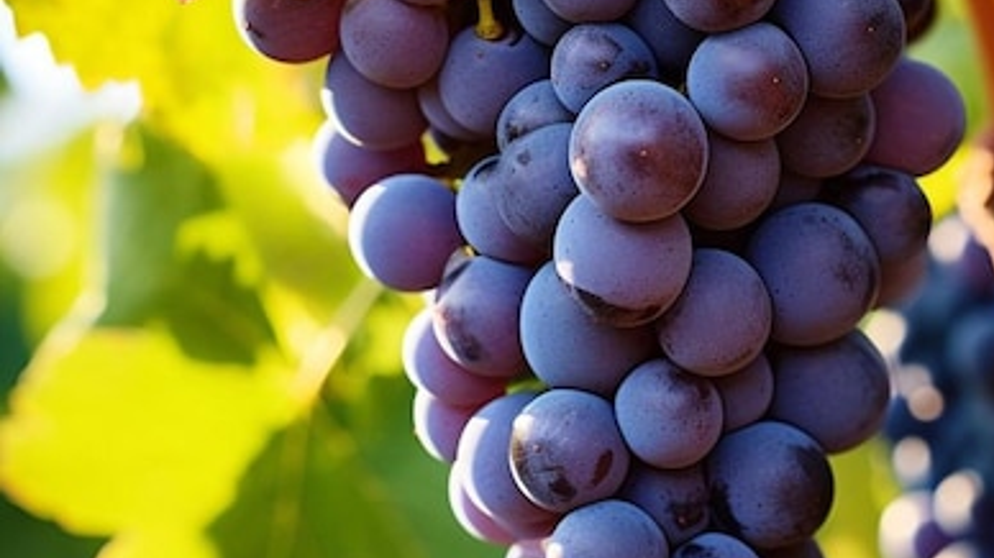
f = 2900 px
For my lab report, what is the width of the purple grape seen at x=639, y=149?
My estimate is 1.7 centimeters.
